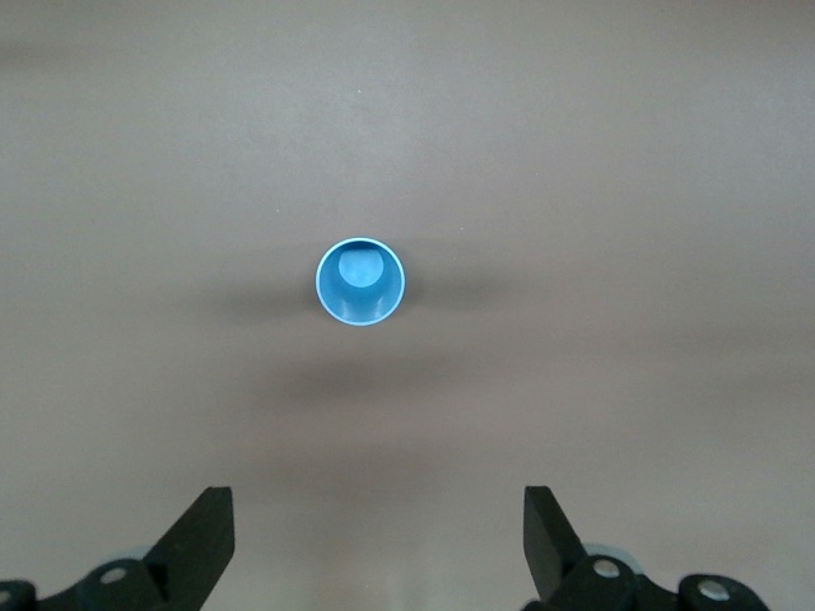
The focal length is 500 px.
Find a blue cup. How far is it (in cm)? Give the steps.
Position in the image: (361, 274)
Edge pixels: (316, 281), (404, 281)
Size in the image = 404 − 316 = 88 px
True size ≈ 8.5 cm
Distance from the camera = focal length × true size ÷ size in the image = 500 × 8.5 ÷ 88 = 48.3 cm
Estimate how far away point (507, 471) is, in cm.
61.4
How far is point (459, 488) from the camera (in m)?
0.613
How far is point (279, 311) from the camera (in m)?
0.535
